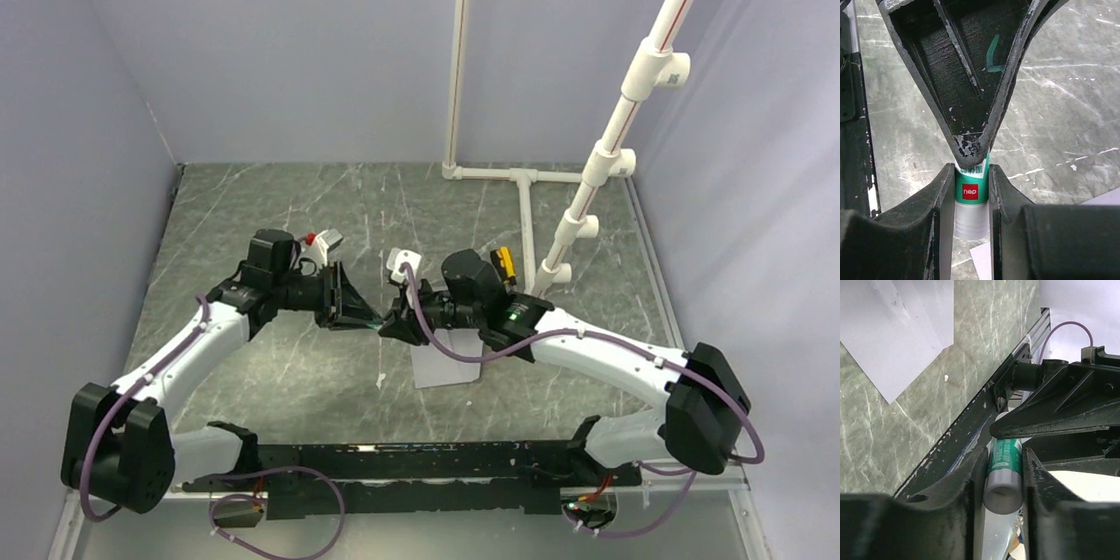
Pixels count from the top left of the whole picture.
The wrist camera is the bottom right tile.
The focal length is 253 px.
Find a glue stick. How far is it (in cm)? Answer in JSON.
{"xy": [1004, 472], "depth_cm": 10.7}
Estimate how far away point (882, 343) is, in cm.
26.6
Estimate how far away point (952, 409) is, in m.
0.404
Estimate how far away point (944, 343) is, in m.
0.353
